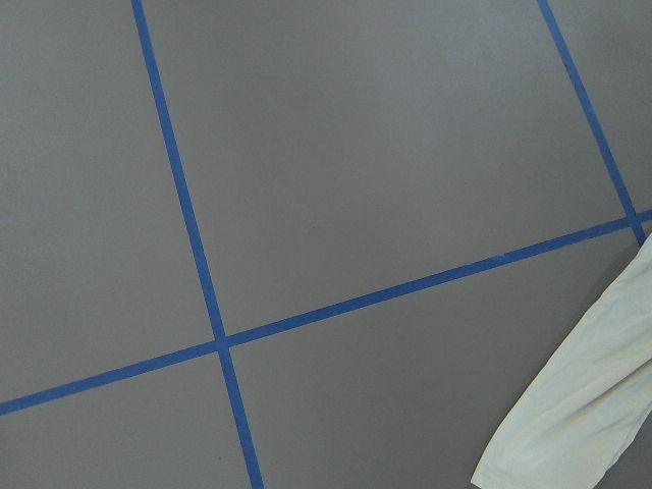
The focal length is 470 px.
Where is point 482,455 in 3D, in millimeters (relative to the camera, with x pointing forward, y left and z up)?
(398, -131, -176)

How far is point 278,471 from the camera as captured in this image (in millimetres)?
399

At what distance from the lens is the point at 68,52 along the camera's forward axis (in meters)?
0.462

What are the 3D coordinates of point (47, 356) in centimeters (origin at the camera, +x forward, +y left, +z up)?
(41.1, 24.3, -9.5)

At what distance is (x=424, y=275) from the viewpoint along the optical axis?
43.1 cm

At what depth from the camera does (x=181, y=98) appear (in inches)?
17.96

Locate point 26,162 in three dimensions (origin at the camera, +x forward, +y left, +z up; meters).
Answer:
(0.441, 0.280, 0.079)

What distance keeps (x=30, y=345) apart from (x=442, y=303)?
0.366m

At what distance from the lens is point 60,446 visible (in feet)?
1.307

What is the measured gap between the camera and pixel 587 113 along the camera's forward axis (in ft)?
1.521

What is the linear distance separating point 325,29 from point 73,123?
10.24 inches

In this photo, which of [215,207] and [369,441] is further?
[215,207]

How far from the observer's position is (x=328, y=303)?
42.5 centimetres

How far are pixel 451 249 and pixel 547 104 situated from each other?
17.7 centimetres

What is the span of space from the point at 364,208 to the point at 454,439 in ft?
0.715

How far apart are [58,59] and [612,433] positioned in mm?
614

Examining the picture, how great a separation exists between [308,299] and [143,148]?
211 millimetres

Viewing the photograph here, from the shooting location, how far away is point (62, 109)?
451 millimetres

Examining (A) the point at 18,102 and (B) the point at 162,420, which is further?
(A) the point at 18,102

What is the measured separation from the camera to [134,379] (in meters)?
0.409

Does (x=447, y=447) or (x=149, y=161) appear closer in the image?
(x=447, y=447)
